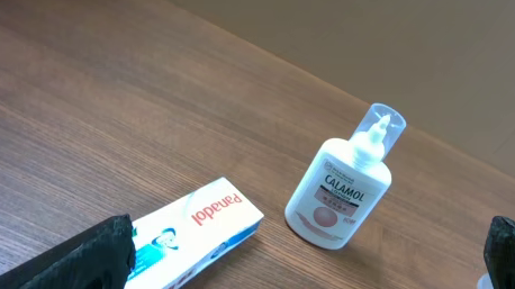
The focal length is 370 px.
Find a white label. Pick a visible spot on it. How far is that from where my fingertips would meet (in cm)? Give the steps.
Where the fingertips would meet: pixel (309, 234), depth ≈ 9.5 cm
White label: pixel (340, 196), depth ≈ 29.2 cm
Forward = object depth - fingertip depth = 29.2 - 9.5 = 19.7 cm
Right of the fingertips ≈ 2.3 cm
Down from the fingertips ≈ 3.9 cm
Distance = √(forward² + right² + down²) = √(19.7² + 2.3² + 3.9²) = 20.2 cm
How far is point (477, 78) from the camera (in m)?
0.58
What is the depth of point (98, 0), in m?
0.53
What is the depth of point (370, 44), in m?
0.59
